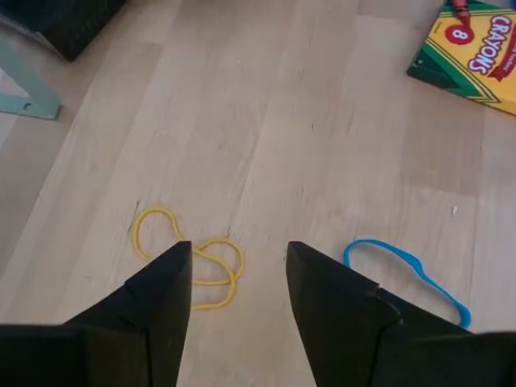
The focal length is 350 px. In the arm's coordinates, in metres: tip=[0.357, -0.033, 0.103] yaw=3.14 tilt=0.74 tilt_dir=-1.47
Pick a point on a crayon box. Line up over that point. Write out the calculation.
Crayon box: at (481, 60)
Where the gripper would land: (240, 295)
Gap right in the image ~ 0.166 m
Gap up in the image ~ 0.146 m
Image right, in the arm's axes = (cos(yaw), sin(yaw)) = (cos(3.14), sin(3.14)) = (-1.000, 0.002)
Image up, in the arm's axes = (-sin(yaw), cos(yaw)) = (-0.002, -1.000)
Move = gap right * image right + gap up * image up = 0.166 * (-1.000, 0.002) + 0.146 * (-0.002, -1.000) = (-0.166, -0.146) m
Goal = tip + move = (0.357, -0.033) + (-0.166, -0.146) = (0.191, -0.179) m
Distance to move = sqrt((-0.166)**2 + (-0.146)**2) = 0.221 m
Lined up before moving (within 0.02 m)? 0.221 >= 0.02, so no
